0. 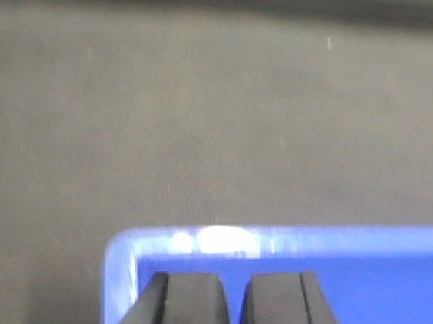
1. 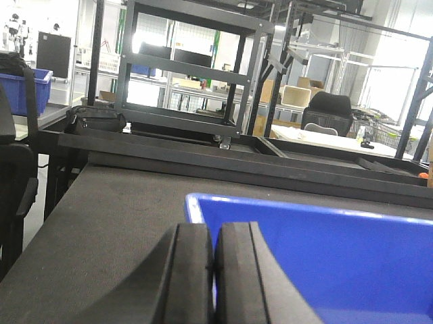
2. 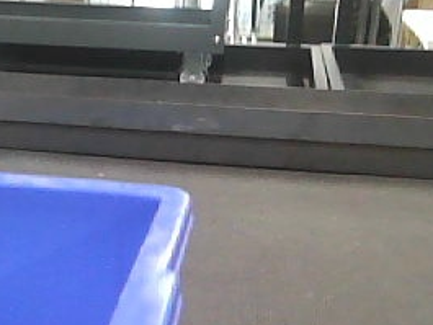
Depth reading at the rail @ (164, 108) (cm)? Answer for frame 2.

103.1 cm

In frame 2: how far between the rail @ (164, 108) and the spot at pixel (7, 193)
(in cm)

57.0 cm

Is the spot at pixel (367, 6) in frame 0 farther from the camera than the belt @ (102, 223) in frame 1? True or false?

true

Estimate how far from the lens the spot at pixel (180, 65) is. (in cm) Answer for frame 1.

180.2 cm

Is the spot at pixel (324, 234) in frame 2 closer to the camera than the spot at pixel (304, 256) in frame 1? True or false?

false

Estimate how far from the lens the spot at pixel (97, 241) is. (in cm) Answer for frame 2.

47.9 cm

